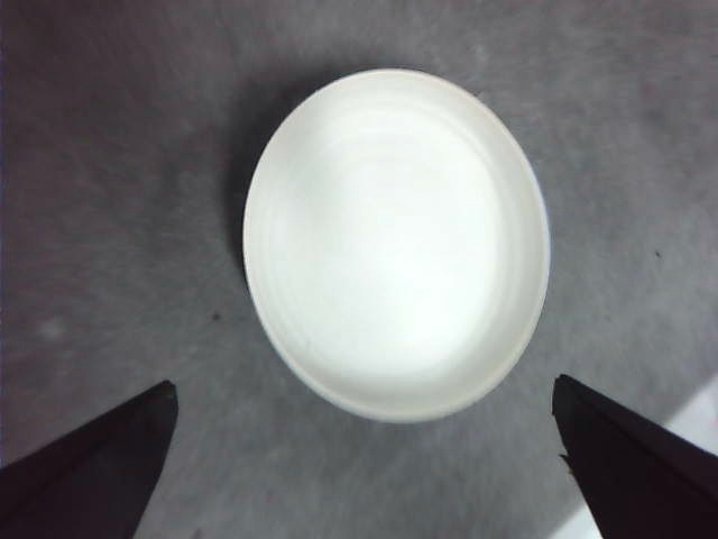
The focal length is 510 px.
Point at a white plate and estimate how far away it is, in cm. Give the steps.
Pixel: (396, 241)
Edges: (386, 70), (406, 421)
Size in the image = sqrt((406 - 386)^2 + (421 - 70)^2) = 352 px
True size: about 20.7 cm
Distance from the camera = focal length * true size / size in the image = 510 * 20.7 / 352 = 30.0 cm
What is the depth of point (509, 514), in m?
0.361
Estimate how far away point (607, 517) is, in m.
0.100
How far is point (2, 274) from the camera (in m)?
0.252
